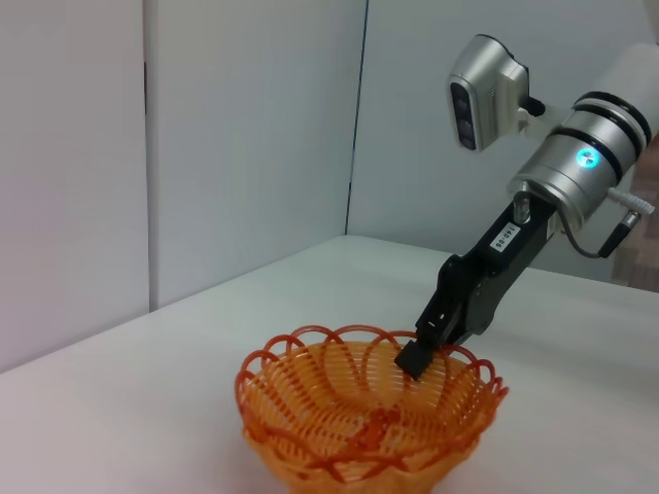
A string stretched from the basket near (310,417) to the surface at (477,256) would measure 14.3 cm.
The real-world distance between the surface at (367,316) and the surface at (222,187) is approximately 19.2 cm.
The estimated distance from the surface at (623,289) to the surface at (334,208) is 36.8 cm.
